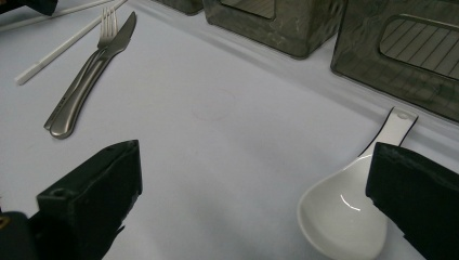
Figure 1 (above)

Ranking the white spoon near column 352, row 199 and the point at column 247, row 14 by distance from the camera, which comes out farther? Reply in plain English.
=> Farther: the point at column 247, row 14
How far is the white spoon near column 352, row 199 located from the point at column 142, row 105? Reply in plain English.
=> My estimate is 18.6 centimetres.
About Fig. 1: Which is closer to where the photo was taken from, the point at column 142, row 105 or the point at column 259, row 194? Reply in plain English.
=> The point at column 259, row 194 is closer.
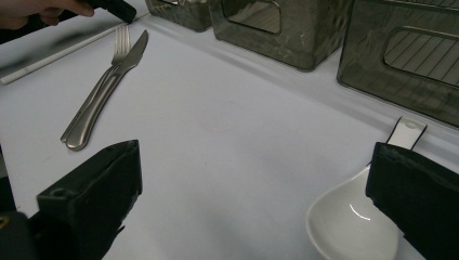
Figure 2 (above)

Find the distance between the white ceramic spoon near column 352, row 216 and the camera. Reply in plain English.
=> Around 13.8 centimetres.
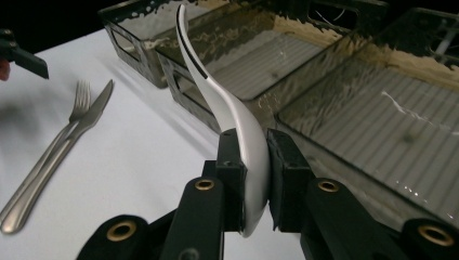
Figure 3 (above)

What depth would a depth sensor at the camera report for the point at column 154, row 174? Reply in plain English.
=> Approximately 24.4 centimetres.
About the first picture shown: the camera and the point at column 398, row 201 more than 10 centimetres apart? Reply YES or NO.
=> NO.
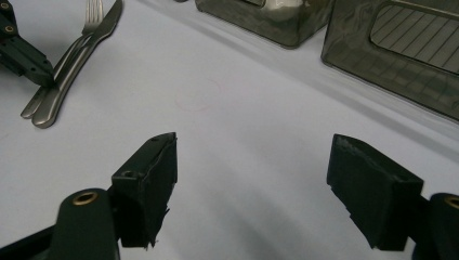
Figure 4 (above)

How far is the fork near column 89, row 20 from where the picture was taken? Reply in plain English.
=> Around 29.9 centimetres.
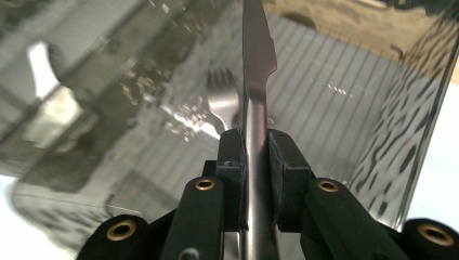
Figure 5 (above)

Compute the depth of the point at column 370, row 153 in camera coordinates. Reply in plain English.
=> Around 16.9 centimetres.
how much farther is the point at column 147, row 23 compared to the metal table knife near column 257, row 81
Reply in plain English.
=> 2.5 centimetres more distance.
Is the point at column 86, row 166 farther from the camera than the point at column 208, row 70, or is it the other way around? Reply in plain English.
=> The point at column 208, row 70 is farther.
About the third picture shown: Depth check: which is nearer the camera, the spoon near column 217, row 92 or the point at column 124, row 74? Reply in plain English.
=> The spoon near column 217, row 92 is closer.
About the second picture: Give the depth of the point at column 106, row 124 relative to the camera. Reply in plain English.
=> The camera is 23.4 centimetres from the point at column 106, row 124.
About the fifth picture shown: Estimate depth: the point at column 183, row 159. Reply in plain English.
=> About 18.6 centimetres.
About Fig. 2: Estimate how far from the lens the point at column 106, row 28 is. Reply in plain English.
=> 40.8 centimetres.
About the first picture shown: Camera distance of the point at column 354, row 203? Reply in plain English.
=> The point at column 354, row 203 sits about 13.8 centimetres away.
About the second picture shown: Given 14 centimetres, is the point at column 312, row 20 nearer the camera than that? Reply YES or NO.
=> NO.
